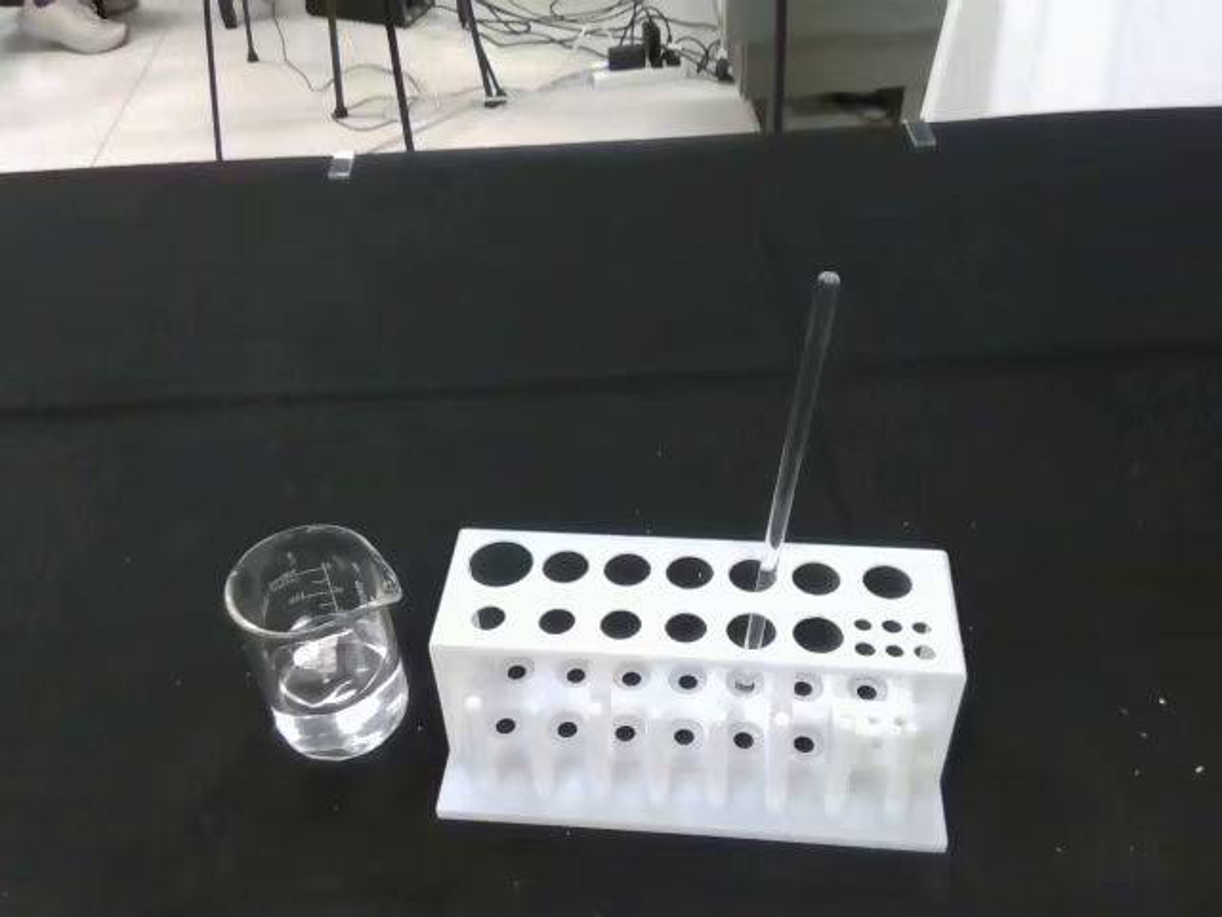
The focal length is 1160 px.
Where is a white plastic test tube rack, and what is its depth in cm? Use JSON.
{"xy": [608, 702], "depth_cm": 52.0}
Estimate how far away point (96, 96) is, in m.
2.81
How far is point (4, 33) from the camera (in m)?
3.10
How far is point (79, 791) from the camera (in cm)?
55.6
